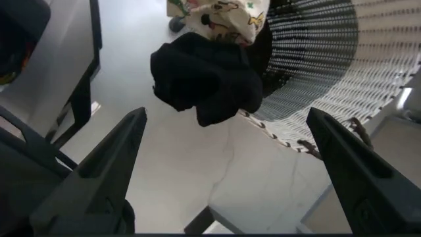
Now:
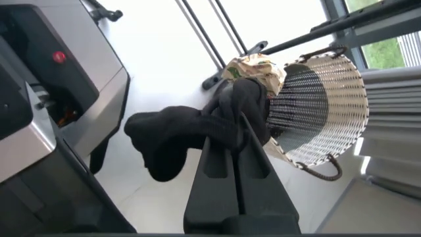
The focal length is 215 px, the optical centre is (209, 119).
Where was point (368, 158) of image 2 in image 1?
[409, 89]
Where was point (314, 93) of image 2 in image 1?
[335, 14]
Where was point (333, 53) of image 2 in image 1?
out of view
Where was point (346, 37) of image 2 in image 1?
out of view
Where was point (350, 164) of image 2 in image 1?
hidden
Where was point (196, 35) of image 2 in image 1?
out of view
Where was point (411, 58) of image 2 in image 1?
out of view
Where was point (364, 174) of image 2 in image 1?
[401, 108]
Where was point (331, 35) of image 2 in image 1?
out of view
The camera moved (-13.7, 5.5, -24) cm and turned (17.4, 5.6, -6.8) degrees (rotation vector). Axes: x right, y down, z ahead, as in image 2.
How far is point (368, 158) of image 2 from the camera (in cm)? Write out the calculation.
In image 1: (409, 89)
Lens distortion: small
Without the rotation = (409, 89) rotated by (-17.4, -5.6, 6.8) degrees = (375, 176)
Parallax in y = 176 - 158 = 18 px
Pixels from centre = 176 - 119 = 57 px
Depth = (focal length * move down - pixels from centre * move ahead) / parallax = (215 * 5.5 - 57 * (-24)) / 18 = (1182.5 - (-1368)) / 18 = 2550.5 / 18 = 141.7 cm
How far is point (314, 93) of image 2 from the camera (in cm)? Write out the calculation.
In image 1: (335, 14)
Lens distortion: small
Without the rotation = (335, 14) rotated by (-17.4, -5.6, 6.8) degrees = (306, 101)
Parallax in x = 306 - 314 = -8 px, too small to triangulate
Estimated depth: about 87.6 cm
